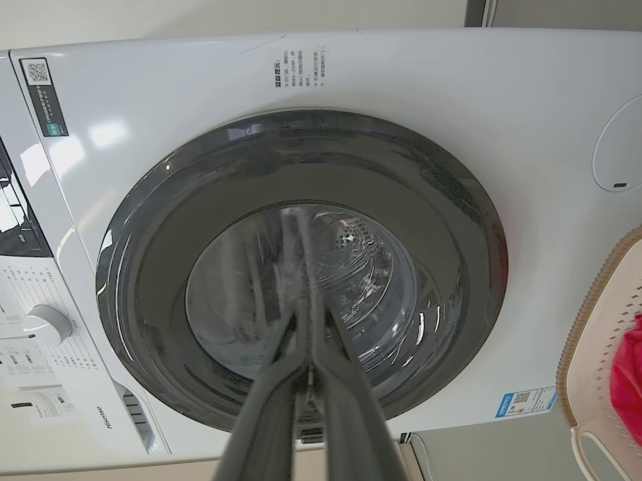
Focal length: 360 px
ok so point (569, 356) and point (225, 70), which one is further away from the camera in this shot Point (569, 356)
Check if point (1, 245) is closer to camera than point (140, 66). No
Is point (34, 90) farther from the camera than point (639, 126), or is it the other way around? Point (639, 126)
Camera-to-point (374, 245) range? 17.5 inches
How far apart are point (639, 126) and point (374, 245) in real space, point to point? 12.3 inches
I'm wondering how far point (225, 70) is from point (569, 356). 17.9 inches
